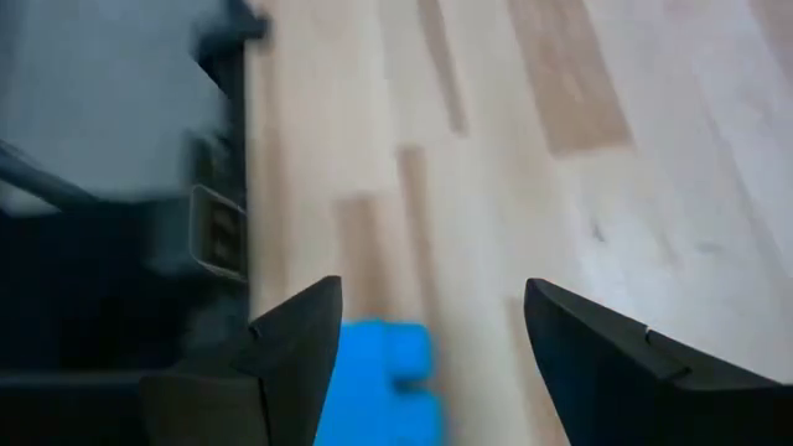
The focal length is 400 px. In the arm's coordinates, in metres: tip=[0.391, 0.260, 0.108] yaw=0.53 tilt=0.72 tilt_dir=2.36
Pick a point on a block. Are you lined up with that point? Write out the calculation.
Block: at (378, 384)
Where the gripper would land, going straight down: (463, 328)
Gap right in the image ≈ -0.037 m
Gap up in the image ≈ -0.027 m
Image right, in the arm's axes = (cos(yaw), sin(yaw)) = (cos(0.53), sin(0.53)) = (0.863, 0.506)
Image up, in the arm's axes = (-sin(yaw), cos(yaw)) = (-0.506, 0.863)
Move = gap right × image right + gap up × image up = -0.037 × (0.863, 0.506) + (-0.027) × (-0.506, 0.863) = (-0.018, -0.042) m
Target = tip + move = (0.391, 0.260) + (-0.018, -0.042) = (0.373, 0.218) m
Distance to move = √((-0.018)² + (-0.042)²) = 0.046 m
Lined up (within 0.02 m)? 0.046 ≥ 0.02, so no
